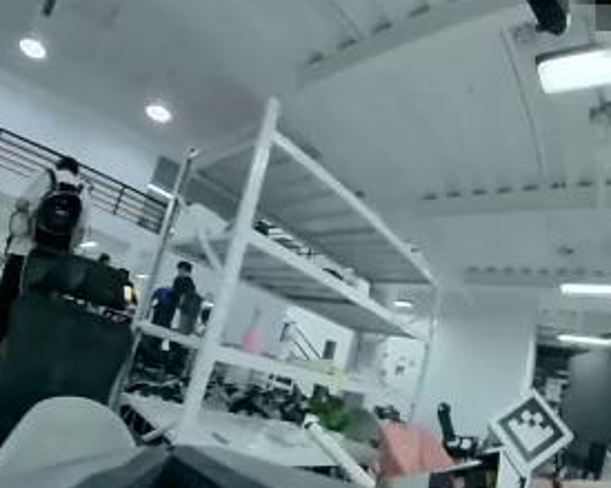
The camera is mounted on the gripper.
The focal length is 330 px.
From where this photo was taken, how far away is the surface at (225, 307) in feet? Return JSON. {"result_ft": 3}
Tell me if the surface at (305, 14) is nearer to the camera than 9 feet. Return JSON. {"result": true}
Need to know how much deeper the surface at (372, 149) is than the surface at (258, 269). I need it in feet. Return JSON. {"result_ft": 4}
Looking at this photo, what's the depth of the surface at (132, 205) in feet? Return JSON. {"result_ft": 21}
